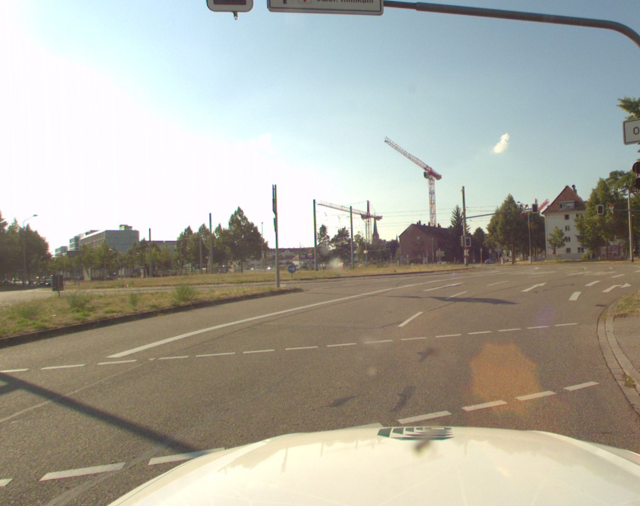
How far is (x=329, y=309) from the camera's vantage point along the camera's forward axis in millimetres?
14037

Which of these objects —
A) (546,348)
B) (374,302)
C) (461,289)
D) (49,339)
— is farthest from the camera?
(461,289)

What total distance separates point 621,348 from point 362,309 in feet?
25.9

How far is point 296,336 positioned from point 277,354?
1.78m

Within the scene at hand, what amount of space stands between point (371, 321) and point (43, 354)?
20.8 ft

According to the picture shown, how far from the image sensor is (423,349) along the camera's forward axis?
24.1 ft

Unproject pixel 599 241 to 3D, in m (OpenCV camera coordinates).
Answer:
(45.74, -1.91, 66.32)

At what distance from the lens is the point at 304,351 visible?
25.2 feet

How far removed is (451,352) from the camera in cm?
699

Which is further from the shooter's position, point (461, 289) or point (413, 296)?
point (461, 289)

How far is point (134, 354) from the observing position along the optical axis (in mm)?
8325

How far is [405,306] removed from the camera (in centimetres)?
1400

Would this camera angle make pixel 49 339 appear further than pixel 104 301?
No

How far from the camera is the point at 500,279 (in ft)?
79.0

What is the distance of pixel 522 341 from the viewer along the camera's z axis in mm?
7425

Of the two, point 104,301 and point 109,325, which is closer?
point 109,325

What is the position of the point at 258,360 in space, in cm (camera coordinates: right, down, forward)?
(-86, 162, 721)

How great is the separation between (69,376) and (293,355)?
298 cm

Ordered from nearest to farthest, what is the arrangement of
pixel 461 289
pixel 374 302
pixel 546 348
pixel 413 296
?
pixel 546 348, pixel 374 302, pixel 413 296, pixel 461 289

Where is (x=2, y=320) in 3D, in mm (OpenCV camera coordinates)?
(-7874, 1711, 13415)

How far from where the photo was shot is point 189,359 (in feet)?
24.8

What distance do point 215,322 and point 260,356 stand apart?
496 centimetres

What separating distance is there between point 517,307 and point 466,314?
195cm
